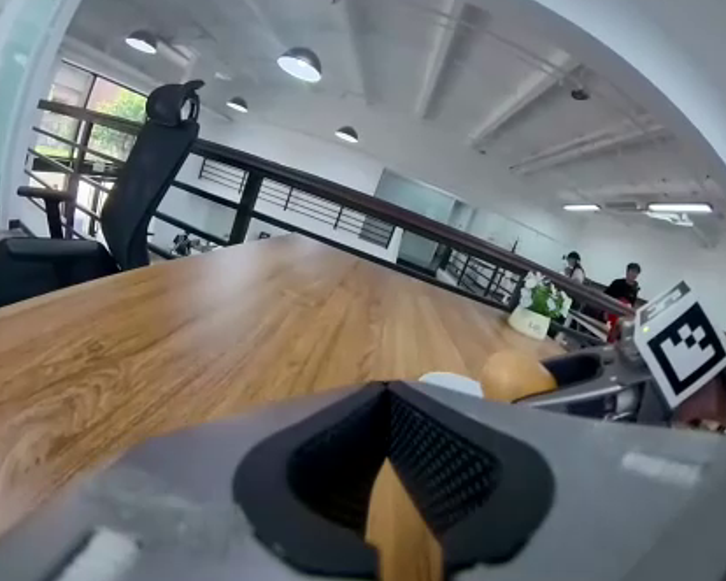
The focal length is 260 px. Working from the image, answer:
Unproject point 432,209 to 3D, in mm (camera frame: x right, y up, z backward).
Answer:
(1409, 1614, -5066)

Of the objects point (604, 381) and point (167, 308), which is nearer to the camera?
point (604, 381)

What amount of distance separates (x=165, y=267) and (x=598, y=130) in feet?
15.480

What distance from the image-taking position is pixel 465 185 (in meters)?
4.812

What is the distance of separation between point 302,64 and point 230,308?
276.4 centimetres

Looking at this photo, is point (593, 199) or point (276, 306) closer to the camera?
point (276, 306)

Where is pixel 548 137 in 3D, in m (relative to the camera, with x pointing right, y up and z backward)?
(3.063, 2.407, -3.316)

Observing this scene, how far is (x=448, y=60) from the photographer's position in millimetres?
2658

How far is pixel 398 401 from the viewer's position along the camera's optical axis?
101 millimetres

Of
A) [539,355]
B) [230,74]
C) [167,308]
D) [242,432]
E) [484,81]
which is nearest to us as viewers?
[242,432]

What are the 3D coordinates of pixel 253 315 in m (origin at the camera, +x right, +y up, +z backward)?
(-0.153, -0.037, -0.361)

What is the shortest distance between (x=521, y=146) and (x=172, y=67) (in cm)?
643.5

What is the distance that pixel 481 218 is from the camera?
5.016 metres

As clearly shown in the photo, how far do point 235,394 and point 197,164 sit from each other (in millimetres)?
7053

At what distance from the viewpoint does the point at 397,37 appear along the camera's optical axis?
8.285ft

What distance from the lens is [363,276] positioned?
29.59 inches

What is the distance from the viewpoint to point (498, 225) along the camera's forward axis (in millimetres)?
5017

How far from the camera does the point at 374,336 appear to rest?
439 mm

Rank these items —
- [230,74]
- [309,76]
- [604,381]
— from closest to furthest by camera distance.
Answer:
[604,381] → [309,76] → [230,74]

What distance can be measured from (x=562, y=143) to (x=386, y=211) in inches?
174.65

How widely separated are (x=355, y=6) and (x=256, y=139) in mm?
3414

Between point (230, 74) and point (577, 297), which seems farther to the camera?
point (230, 74)

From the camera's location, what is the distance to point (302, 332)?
1.223 ft
